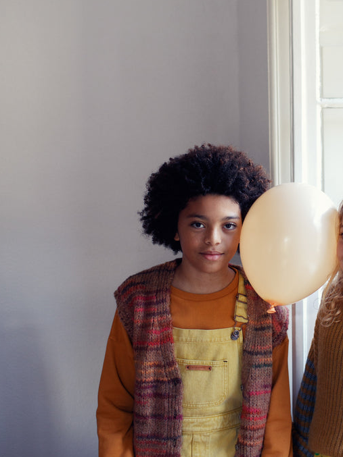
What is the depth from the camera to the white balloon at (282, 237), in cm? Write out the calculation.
Opposite edges: (289, 182), (289, 304)
Physical size across the line of sight ≈ 24.5 cm
Size in the image = 304 − 182 = 122 px
Focal length ≈ 570 px
Depth = focal length × physical size ÷ size in the image = 570 × 24.5 ÷ 122 = 114.5 cm
